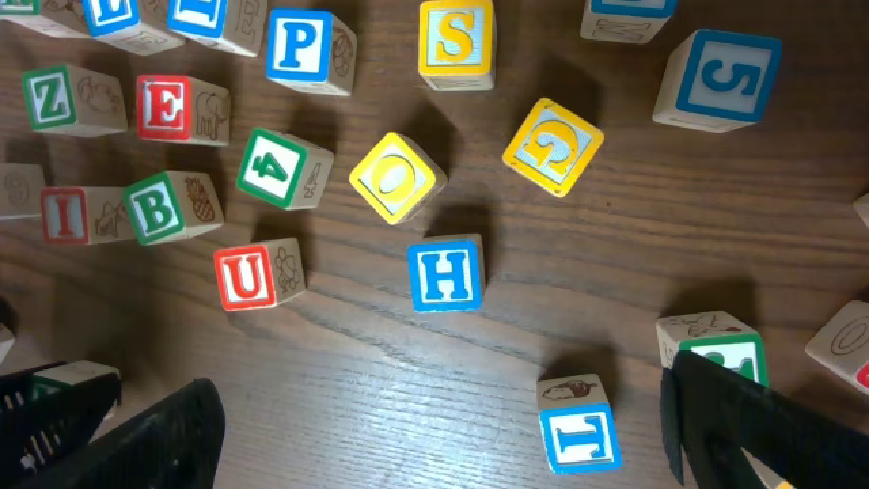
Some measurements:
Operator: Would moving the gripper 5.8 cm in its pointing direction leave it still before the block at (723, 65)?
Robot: yes
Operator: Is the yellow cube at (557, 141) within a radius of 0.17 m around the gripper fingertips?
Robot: yes
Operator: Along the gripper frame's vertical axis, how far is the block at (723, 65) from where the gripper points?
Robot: up: 6.3 cm
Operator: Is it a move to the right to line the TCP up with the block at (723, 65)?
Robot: yes
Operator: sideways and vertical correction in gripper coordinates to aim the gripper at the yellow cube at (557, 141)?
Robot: right: 5.0 cm; up: 3.5 cm
